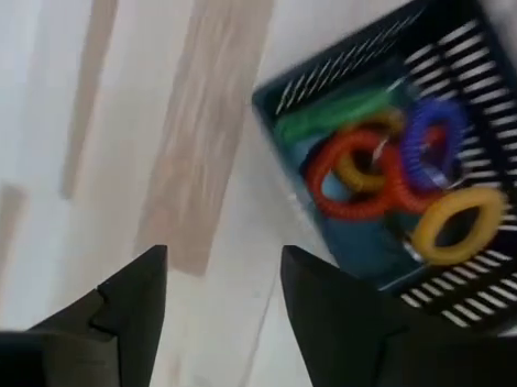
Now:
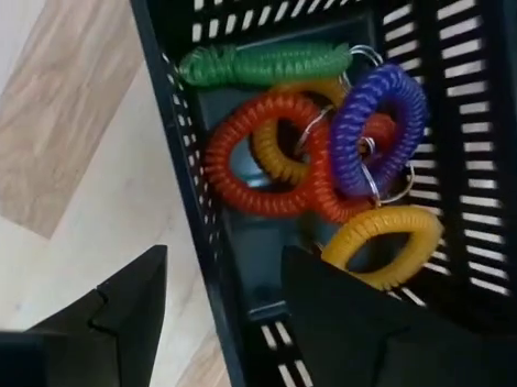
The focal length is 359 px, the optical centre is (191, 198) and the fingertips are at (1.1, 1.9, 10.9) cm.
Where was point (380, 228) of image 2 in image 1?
[452, 209]
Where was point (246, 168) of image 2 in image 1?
[336, 191]
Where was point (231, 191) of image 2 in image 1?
[326, 210]
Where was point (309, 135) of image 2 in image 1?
[380, 156]
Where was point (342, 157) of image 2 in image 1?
[412, 165]
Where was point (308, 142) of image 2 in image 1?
[381, 160]
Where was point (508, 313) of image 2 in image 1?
out of view
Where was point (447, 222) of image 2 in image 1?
[507, 192]
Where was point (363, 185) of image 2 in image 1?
[429, 181]
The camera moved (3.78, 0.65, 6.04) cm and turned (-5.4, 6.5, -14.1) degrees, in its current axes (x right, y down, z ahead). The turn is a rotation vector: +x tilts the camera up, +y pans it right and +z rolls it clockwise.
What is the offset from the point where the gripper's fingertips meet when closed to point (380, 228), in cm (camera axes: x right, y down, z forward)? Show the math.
Same point in image 1: (452, 209)
Lens distortion: small
Without the rotation = (452, 209) rotated by (5.4, -6.5, 14.1) degrees = (388, 230)
Shift in x = 388 − 380 = 8 px, too small to triangulate
Estimated depth ≈ 14.0 cm
Right of the camera = (x − centre x) × depth ÷ focal length = (380 − 191) × 14.0 ÷ 359 = 7.4 cm
Down from the camera = (y − centre y) × depth ÷ focal length = (228 − 198) × 14.0 ÷ 359 = 1.2 cm
From the fingertips = (right, down, depth) − fingertips = (7.4, 1.2, 14.0) − (1.1, 1.9, 10.9) = (6.3, -0.7, 3.1) cm
If I closed now, would that point be between the fingertips? no
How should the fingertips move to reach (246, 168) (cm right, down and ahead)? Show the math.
Same point in image 1: (336, 191)
Lens distortion: small
Without the rotation = (336, 191) rotated by (5.4, -6.5, 14.1) degrees = (293, 188)
Shift in x = 293 − 246 = 47 px
Pixels from centre = 293 − 191 = 102 px
Depth = (focal length × move right − pixels from centre × move ahead) ÷ shift = (359 × 3.78 − 102 × 6.04) ÷ 47 = (1357.02 − 616.08) ÷ 47 = 740.94 ÷ 47 = 15.8 cm
Right of the camera = (x − centre x) × depth ÷ focal length = (246 − 191) × 15.8 ÷ 359 = 2.4 cm
Down from the camera = (y − centre y) × depth ÷ focal length = (168 − 198) × 15.8 ÷ 359 = -1.3 cm
From the fingertips = (right, down, depth) − fingertips = (2.4, -1.3, 15.8) − (1.1, 1.9, 10.9) = (1.3, -3.2, 4.9) cm
If I closed now, would that point be between the fingertips? no
